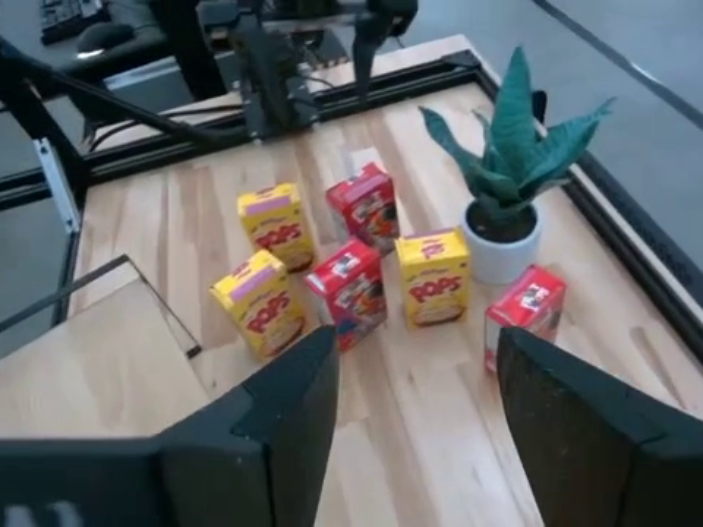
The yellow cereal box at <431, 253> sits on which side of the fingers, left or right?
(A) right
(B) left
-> A
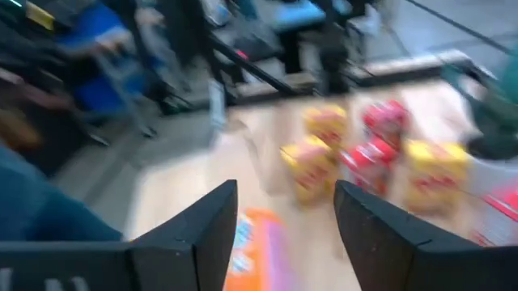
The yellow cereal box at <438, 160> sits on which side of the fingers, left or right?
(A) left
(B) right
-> B
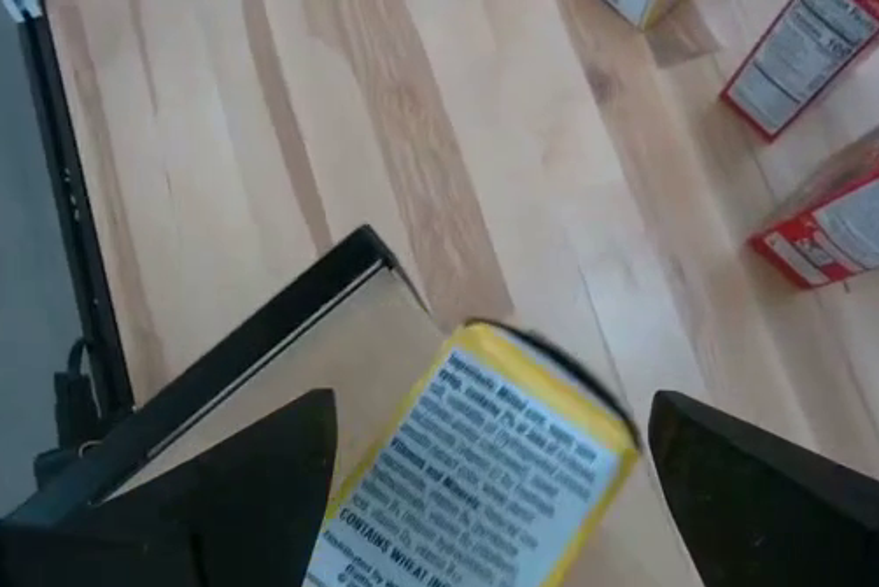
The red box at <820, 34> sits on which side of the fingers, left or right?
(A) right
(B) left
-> A
